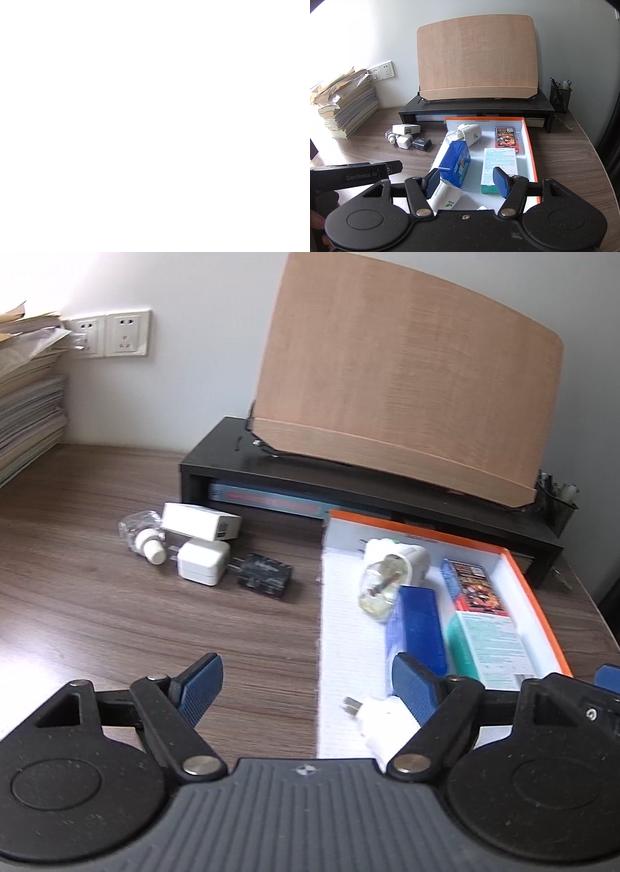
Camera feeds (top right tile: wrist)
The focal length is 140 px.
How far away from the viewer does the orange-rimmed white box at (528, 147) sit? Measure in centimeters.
The camera is 29.0 cm from the orange-rimmed white box at (528, 147).
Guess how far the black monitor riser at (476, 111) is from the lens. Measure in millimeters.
Roughly 394 mm.
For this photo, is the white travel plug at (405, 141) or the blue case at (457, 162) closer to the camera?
Pretty sure it's the blue case.
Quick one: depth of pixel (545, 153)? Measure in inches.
Pixel (545, 153) sits about 12.7 in away.
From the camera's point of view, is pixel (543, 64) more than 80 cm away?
no
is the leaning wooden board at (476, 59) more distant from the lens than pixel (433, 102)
no
